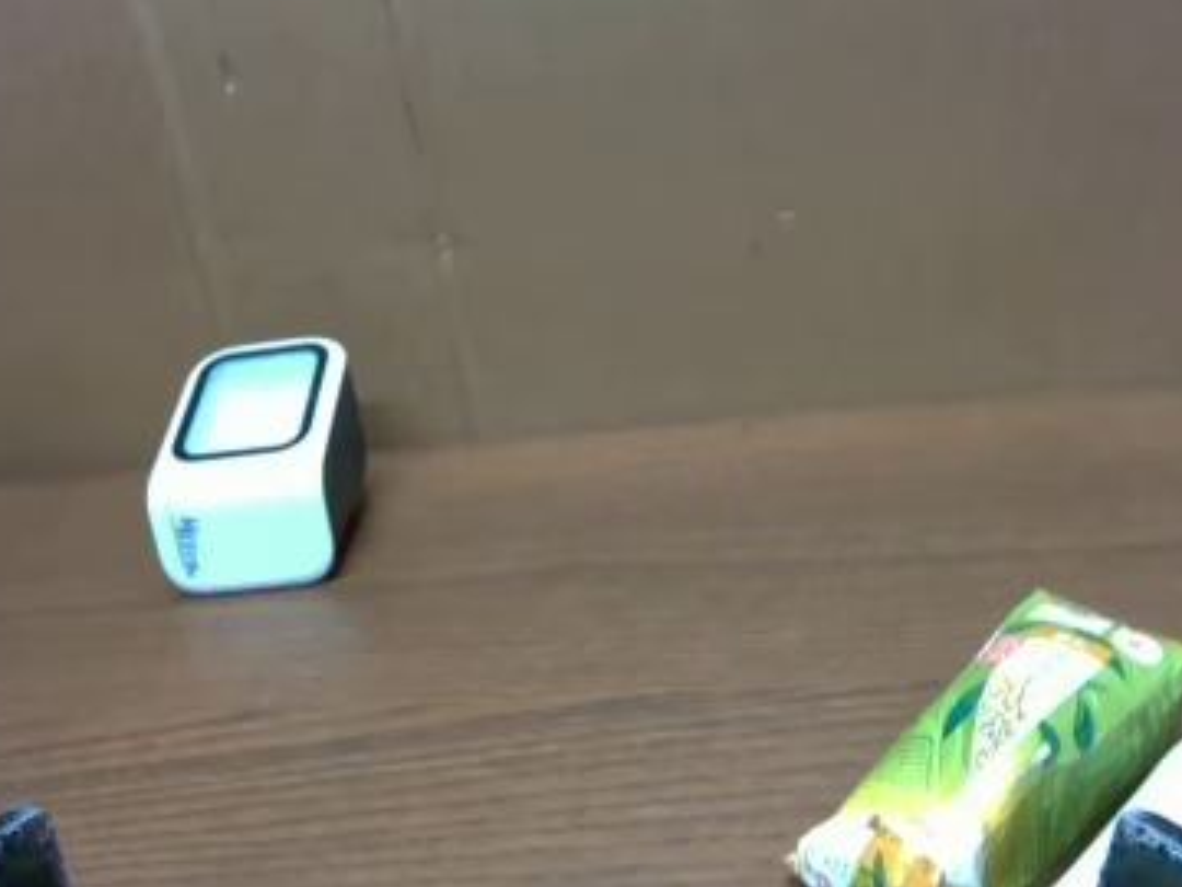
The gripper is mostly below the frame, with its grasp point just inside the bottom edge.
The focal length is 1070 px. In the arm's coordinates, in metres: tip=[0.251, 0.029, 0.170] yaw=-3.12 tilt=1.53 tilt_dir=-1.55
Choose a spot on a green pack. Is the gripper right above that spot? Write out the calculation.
Green pack: at (996, 783)
Spot straight below the gripper: below the picture
Gap right in the picture ≈ 0.091 m
Gap up in the picture ≈ 0.145 m
Picture right, in the arm's axes = (cos(yaw), sin(yaw)) = (cos(-3.12), sin(-3.12)) = (-1.000, -0.022)
Picture up, in the arm's axes = (-sin(yaw), cos(yaw)) = (0.022, -1.000)
Move = gap right × picture right + gap up × picture up = 0.091 × (-1.000, -0.022) + 0.145 × (0.022, -1.000) = (-0.088, -0.147) m
Goal = tip + move = (0.251, 0.029) + (-0.088, -0.147) = (0.163, -0.118) m
Distance to move = √((-0.088)² + (-0.147)²) = 0.171 m
Lined up (within 0.02 m)? 0.171 ≥ 0.02, so no
